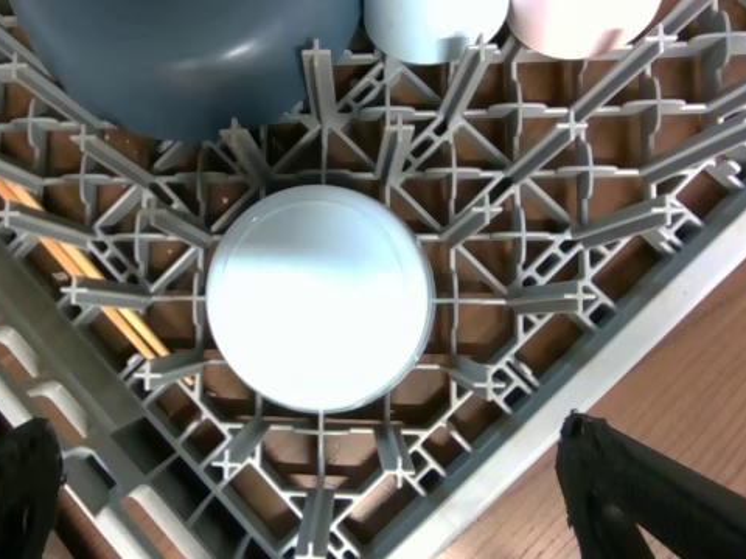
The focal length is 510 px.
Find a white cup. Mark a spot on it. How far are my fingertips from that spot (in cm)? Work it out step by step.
Where the fingertips would meet: pixel (297, 462), depth ~ 9.5 cm
White cup: pixel (421, 30), depth ~ 24.8 cm
Forward = object depth - fingertip depth = 24.8 - 9.5 = 15.3 cm
Right of the fingertips ~ 6.1 cm
Down from the fingertips ~ -15.7 cm
Straight-line distance = sqrt(forward**2 + right**2 + down**2) = sqrt(15.3**2 + 6.1**2 + (-15.7)**2) = 22.8 cm
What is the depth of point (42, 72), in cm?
28.4
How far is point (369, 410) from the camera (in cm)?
30.2
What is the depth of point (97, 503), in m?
0.22
